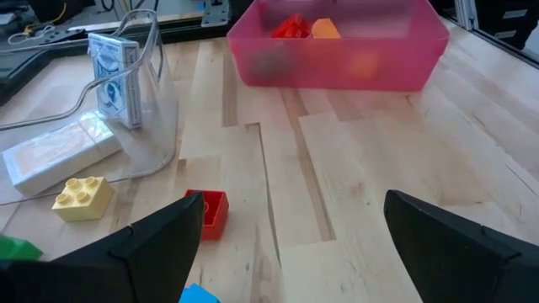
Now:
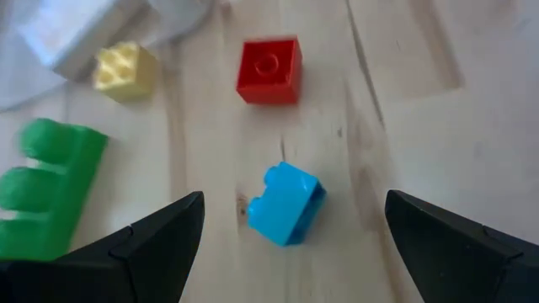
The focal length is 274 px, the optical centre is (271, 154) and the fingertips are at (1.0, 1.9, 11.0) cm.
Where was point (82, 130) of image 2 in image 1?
[20, 244]
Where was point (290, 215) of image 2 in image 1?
out of view
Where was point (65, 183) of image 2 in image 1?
out of view
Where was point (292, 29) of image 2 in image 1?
[226, 186]
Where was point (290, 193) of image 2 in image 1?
out of view
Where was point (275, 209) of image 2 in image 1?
out of view
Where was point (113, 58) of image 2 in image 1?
[78, 186]
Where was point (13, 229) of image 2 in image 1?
out of view
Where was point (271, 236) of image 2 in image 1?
out of view
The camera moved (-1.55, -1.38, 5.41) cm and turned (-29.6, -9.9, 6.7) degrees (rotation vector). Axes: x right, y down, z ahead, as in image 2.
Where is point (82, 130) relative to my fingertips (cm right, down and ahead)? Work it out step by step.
Same point in image 1: (20, 244)
Lens distortion: small
Without the rotation = (20, 244) rotated by (29.6, 9.9, -6.7) degrees = (107, 118)
Parallax in x = 107 - 82 = 25 px
Pixels from centre = 107 - 271 = -164 px
Depth = (focal length * move right - pixels from centre * move ahead) / parallax = (274 * (-1.55) - (-164) * 5.41) / 25 = (-424.7 - (-887.24)) / 25 = 462.54 / 25 = 18.5 cm
Right of the camera ≈ -13.0 cm
Down from the camera ≈ -1.6 cm
From the fingertips = (right, down, depth) - fingertips = (-13.0, -1.6, 18.5) - (1.0, 1.9, 11.0) = (-14.0, -3.5, 7.5) cm
Would the fingertips close on that exact spot? no
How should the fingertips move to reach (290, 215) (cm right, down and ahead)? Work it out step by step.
Same point in image 1: out of view, so can't triangulate
Depth ≈ 10.9 cm
Right of the camera = (x - centre x) * depth / focal length = (290 - 271) * 10.9 / 274 = 0.8 cm
Down from the camera = (y - centre y) * depth / focal length = (215 - 154) * 10.9 / 274 = 2.4 cm
From the fingertips = (right, down, depth) - fingertips = (0.8, 2.4, 10.9) - (1.0, 1.9, 11.0) = (-0.2, 0.5, -0.1) cm
Would the fingertips close on that exact spot? yes
